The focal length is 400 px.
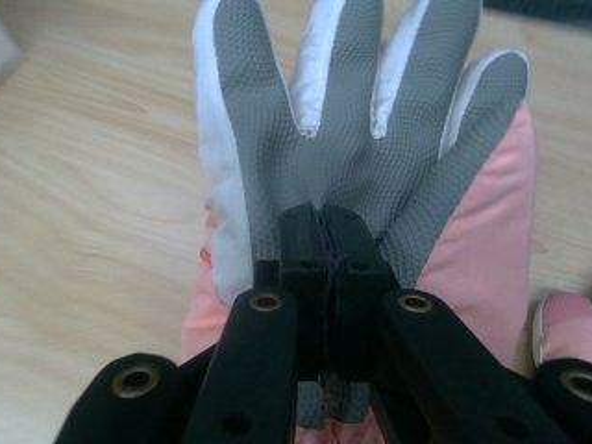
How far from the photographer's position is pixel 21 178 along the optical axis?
9.77 inches

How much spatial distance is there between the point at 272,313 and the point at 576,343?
6.62 inches

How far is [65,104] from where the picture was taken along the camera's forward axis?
10.95 inches

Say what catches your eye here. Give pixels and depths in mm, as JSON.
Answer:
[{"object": "pink glove", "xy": [478, 250], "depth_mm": 107}, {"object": "grey-and-white glove", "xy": [348, 119], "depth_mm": 123}]

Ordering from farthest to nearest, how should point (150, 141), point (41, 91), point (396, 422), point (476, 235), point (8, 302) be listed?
point (41, 91)
point (150, 141)
point (8, 302)
point (476, 235)
point (396, 422)

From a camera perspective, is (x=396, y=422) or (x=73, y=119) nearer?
(x=396, y=422)

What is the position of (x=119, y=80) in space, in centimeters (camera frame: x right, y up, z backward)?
(-13.0, 10.4, -28.9)

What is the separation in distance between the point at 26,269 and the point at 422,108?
0.727 ft

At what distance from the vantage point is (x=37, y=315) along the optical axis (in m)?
0.207

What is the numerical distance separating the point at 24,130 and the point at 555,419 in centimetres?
32.0

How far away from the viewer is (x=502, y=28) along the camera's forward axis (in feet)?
1.014

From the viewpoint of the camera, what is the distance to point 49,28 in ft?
1.044

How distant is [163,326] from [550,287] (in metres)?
0.201

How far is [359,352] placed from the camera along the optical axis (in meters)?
0.079

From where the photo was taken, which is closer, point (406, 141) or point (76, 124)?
point (406, 141)

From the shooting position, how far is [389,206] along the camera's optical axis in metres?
0.118

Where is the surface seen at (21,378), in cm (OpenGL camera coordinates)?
(-13.6, -7.8, -19.2)

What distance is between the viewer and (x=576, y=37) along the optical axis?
11.92 inches
